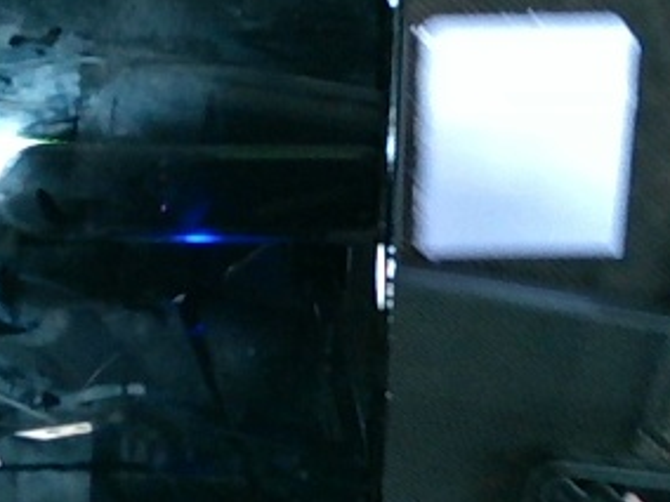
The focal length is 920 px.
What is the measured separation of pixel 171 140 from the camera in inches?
5.28

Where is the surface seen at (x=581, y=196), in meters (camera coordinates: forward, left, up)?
(0.346, -0.089, 0.020)

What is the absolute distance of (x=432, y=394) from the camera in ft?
1.40

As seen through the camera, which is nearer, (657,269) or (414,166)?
(414,166)

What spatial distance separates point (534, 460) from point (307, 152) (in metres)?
0.21

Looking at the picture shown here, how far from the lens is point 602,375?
0.44m

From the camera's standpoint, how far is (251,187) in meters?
0.14

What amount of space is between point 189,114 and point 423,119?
0.21 m

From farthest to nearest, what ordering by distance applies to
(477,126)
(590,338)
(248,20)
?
(590,338)
(477,126)
(248,20)

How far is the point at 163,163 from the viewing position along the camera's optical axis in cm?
13.5

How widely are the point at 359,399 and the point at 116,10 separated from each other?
69mm

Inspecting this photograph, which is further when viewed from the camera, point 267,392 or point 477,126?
point 477,126

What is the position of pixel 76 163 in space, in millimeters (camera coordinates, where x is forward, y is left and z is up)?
(133, 39, 13)

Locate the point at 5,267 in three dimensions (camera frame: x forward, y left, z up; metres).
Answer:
(0.134, 0.050, -0.003)

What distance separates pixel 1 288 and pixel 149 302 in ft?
0.07

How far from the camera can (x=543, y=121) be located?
13.28 inches

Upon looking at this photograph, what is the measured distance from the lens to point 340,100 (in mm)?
136

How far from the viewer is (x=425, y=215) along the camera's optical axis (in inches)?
13.36

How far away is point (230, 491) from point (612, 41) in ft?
0.82

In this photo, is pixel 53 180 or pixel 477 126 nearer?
pixel 53 180

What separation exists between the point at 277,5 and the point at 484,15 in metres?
0.29

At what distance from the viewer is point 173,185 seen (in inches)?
5.32

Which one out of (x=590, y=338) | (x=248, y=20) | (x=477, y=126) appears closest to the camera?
(x=248, y=20)
